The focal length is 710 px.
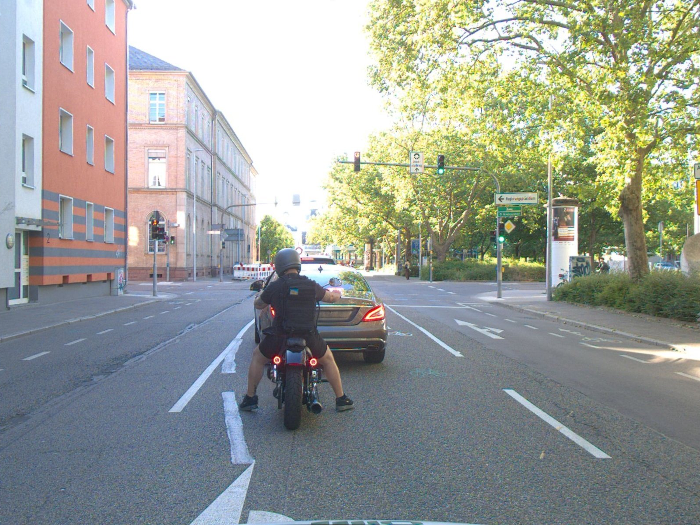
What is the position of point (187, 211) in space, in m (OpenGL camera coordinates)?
(-11.29, 3.40, -48.87)

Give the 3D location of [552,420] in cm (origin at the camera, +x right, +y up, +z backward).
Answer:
(199, -148, -704)

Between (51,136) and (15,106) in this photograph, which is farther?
(51,136)

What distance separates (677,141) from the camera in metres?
21.0

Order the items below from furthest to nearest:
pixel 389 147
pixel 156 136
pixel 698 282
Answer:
1. pixel 389 147
2. pixel 156 136
3. pixel 698 282

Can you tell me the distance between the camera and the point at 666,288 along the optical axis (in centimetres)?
1830

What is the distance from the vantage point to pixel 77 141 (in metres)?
24.5

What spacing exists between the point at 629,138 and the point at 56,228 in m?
18.0

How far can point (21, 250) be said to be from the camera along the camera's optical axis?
68.6 ft

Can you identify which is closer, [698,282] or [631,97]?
[698,282]

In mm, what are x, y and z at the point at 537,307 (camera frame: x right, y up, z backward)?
(6234, -1427, -23723)

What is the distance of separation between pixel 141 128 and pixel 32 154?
27.6m

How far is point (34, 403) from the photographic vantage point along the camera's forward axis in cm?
783

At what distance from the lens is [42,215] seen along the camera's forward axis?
2158 centimetres

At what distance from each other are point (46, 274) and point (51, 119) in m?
4.70

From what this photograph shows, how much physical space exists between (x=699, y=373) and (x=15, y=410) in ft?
29.8

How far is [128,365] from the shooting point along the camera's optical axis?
10.5m

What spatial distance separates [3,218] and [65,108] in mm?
6043

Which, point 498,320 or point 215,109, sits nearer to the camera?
point 498,320

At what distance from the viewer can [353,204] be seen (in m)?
77.6

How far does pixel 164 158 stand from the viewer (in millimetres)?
47965

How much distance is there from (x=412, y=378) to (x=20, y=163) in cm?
1531

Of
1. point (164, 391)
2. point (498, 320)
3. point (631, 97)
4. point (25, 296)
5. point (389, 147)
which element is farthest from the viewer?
point (389, 147)
